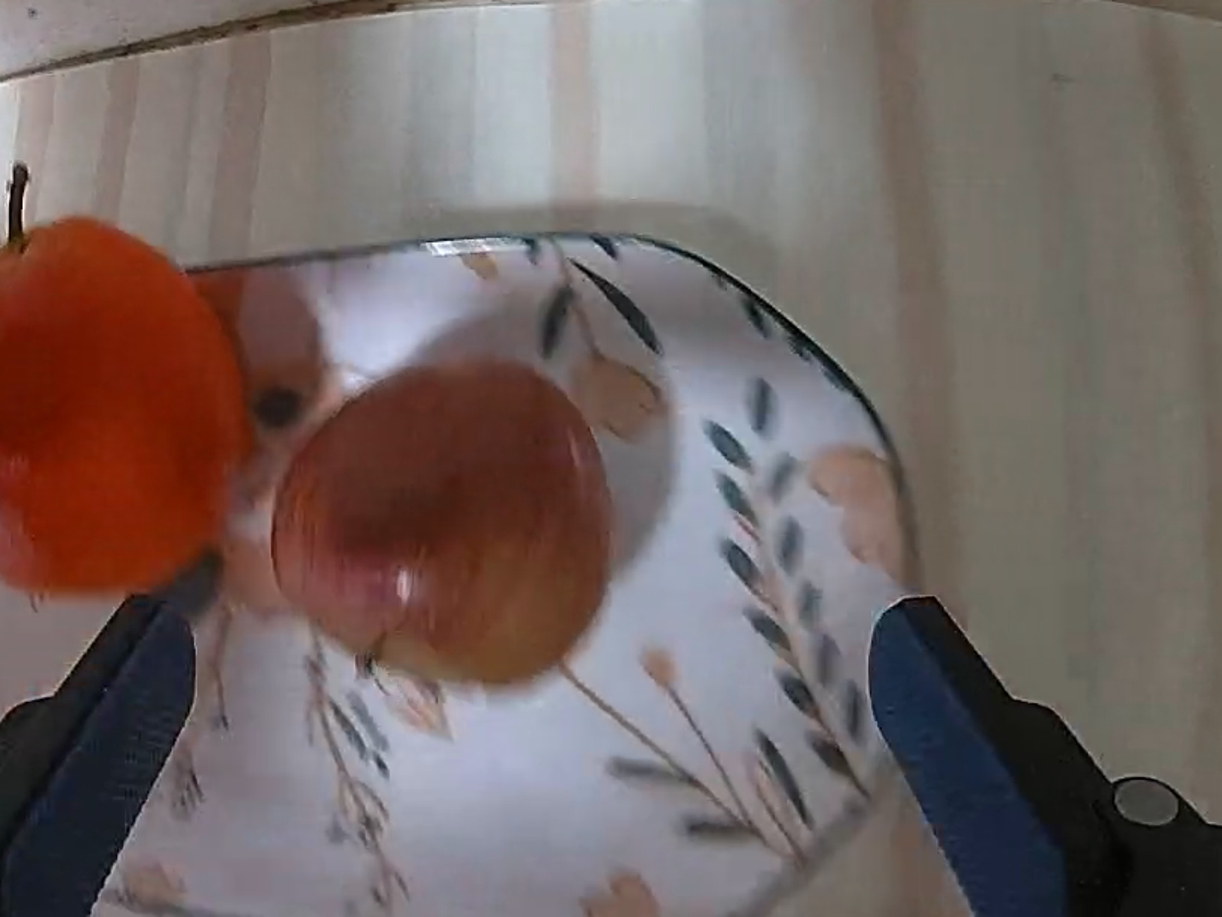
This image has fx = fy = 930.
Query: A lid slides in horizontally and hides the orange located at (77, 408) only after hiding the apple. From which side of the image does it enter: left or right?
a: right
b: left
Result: a
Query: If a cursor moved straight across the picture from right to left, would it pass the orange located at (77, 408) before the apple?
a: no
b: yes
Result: a
